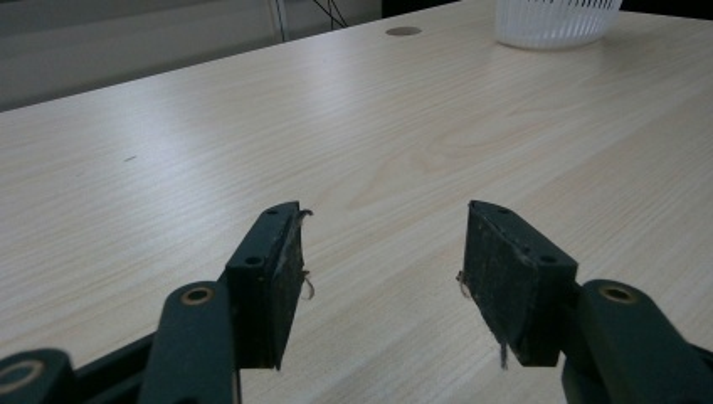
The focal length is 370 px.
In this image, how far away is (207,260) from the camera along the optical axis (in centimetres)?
17.8

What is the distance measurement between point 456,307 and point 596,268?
0.220 ft

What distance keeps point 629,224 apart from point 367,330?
14.2cm

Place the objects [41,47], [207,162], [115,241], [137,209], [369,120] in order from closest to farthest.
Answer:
[115,241] < [137,209] < [207,162] < [369,120] < [41,47]

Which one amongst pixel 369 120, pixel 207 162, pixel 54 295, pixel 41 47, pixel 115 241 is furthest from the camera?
pixel 41 47

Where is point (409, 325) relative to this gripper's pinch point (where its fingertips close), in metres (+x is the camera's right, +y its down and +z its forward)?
(0.011, 0.041, 0.029)

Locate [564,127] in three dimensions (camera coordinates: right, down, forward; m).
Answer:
(0.151, -0.055, 0.264)

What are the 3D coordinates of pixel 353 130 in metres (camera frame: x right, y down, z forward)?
(-0.002, -0.055, 0.279)

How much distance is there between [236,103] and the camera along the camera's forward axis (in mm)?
336

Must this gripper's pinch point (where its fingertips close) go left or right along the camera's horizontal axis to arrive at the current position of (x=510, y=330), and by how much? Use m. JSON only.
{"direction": "right", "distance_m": 0.024}

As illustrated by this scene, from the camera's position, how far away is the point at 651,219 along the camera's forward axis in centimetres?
18.2

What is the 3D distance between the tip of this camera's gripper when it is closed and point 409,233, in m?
0.073

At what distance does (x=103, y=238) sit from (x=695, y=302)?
27.6cm

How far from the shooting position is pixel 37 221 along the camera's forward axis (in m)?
0.212

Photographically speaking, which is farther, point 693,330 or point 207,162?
point 207,162

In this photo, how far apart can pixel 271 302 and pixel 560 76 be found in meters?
0.367

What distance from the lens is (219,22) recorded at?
136.4 cm

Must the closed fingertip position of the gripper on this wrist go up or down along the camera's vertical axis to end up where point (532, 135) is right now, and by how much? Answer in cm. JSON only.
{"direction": "up", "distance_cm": 5.5}

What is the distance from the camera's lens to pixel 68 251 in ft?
0.620

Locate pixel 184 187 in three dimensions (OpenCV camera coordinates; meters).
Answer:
(-0.109, -0.009, 0.230)

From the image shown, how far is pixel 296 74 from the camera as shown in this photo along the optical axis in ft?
1.274

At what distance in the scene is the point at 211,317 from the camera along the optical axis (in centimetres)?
6.0

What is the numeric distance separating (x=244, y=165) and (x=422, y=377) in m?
0.178

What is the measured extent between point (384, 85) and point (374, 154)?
0.423 feet

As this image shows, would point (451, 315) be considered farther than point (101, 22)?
No

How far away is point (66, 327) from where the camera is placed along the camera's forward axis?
15.1cm

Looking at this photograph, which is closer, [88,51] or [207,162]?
[207,162]
